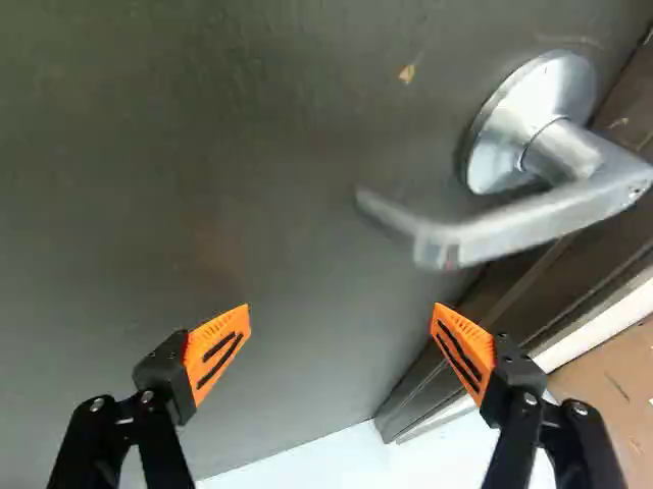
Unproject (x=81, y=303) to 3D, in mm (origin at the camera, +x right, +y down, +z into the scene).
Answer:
(-156, 30, 146)

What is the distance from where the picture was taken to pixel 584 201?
0.328 ft

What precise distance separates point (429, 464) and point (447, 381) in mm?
585

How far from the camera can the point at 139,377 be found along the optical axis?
0.100 meters

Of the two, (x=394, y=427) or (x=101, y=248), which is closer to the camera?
(x=101, y=248)

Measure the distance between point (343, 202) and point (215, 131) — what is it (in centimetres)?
7.7

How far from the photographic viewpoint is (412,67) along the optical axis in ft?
0.364

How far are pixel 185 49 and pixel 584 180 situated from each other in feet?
0.565

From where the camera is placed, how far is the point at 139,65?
0.084 metres

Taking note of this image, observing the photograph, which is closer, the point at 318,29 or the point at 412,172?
the point at 318,29

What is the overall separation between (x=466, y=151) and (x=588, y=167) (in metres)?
0.058

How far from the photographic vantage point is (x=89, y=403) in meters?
0.099

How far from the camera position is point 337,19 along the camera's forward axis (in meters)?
0.091

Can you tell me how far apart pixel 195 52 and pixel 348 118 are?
6.6 centimetres

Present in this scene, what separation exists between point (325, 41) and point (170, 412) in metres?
0.170

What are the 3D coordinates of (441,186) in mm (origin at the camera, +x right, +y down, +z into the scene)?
(73, -47, 168)

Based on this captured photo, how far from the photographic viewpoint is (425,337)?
0.394 metres

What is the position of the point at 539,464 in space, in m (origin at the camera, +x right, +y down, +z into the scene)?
(0.660, 0.680, 0.757)

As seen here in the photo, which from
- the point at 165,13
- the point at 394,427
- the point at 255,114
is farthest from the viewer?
the point at 394,427

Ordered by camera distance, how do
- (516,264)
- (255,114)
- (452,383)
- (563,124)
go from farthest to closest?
(452,383)
(516,264)
(563,124)
(255,114)

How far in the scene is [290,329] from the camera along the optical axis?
0.801 feet

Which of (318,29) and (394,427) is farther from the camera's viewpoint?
(394,427)

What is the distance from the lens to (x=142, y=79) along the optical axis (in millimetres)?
86
